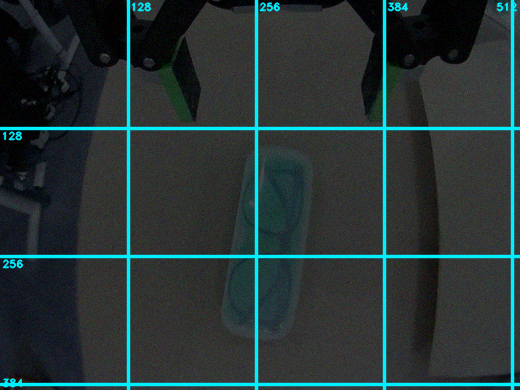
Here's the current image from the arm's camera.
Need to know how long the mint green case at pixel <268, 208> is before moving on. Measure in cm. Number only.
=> 16.7
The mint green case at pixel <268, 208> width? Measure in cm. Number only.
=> 6.0
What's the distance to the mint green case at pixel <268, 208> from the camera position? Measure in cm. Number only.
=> 24.2
